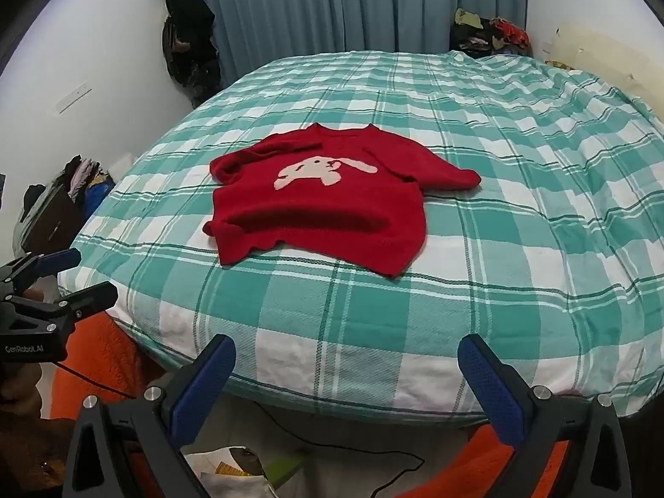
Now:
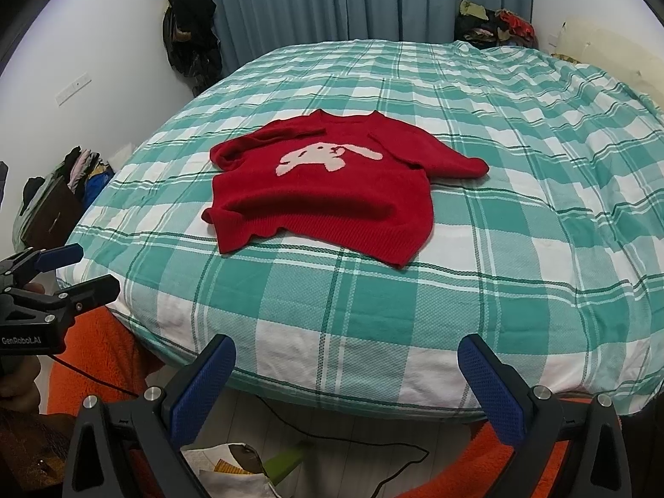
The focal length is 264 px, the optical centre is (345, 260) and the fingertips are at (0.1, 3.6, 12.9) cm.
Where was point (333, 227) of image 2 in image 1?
[329, 239]
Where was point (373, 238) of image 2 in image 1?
[368, 250]
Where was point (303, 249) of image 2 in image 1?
[301, 261]
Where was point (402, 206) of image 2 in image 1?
[396, 218]
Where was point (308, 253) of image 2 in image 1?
[305, 264]
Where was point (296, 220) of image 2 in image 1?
[293, 232]
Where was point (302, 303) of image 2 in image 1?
[300, 313]
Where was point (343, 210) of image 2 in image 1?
[338, 223]
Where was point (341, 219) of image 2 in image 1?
[337, 231]
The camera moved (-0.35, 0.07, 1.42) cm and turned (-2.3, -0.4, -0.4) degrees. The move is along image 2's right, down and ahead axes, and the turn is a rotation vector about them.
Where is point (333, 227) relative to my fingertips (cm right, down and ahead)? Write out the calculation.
Same point in image 1: (329, 239)
Lens distortion: small
Without the rotation = (329, 239) rotated by (2.3, 0.4, 0.4) degrees = (331, 228)
Disparity in x = 331 - 333 = -2 px, too small to triangulate
Estimated depth ~ 33.3 cm
Right of the camera = (x - centre x) * depth / focal length = (333 - 345) * 33.3 / 264 = -1.5 cm
Down from the camera = (y - centre y) * depth / focal length = (227 - 260) * 33.3 / 264 = -4.2 cm
From the fingertips = (right, down, depth) - fingertips = (-1.5, -4.2, 33.3) - (0.1, 3.6, 12.9) = (-1.6, -7.8, 20.4) cm
If I closed now, would that point be between the fingertips? no
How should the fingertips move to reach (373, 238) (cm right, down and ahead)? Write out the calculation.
Same point in image 1: (368, 250)
Lens distortion: small
Without the rotation = (368, 250) rotated by (2.3, 0.4, 0.4) degrees = (370, 240)
Disparity in x = 370 - 373 = -3 px, too small to triangulate
Estimated depth ~ 32.1 cm
Right of the camera = (x - centre x) * depth / focal length = (373 - 345) * 32.1 / 264 = 3.4 cm
Down from the camera = (y - centre y) * depth / focal length = (238 - 260) * 32.1 / 264 = -2.7 cm
From the fingertips = (right, down, depth) - fingertips = (3.4, -2.7, 32.1) - (0.1, 3.6, 12.9) = (3.3, -6.3, 19.2) cm
If I closed now, would that point be between the fingertips? no
